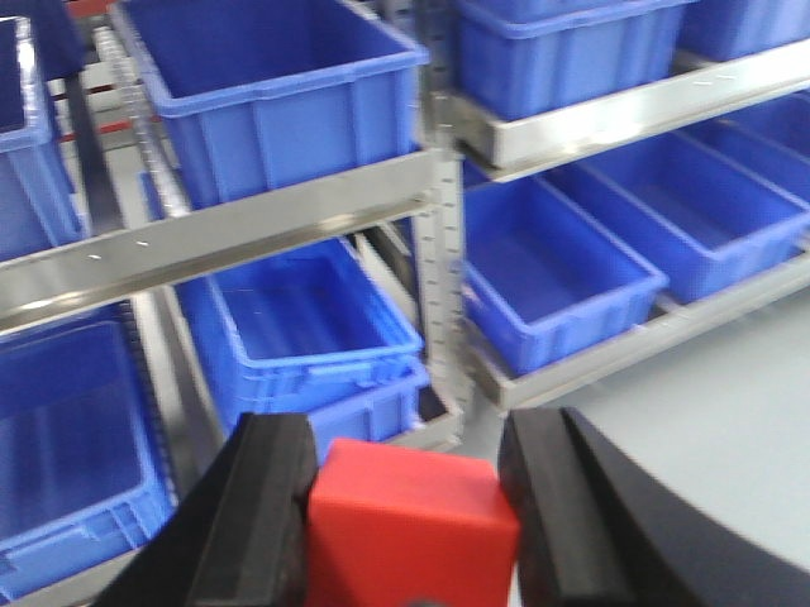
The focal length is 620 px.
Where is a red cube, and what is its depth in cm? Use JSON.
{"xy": [408, 520], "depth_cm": 9.6}
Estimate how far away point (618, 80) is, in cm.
108.7
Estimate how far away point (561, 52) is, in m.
1.00
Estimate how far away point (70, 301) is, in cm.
82.3
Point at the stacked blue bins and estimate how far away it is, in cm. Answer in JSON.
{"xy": [304, 328], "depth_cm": 133.9}
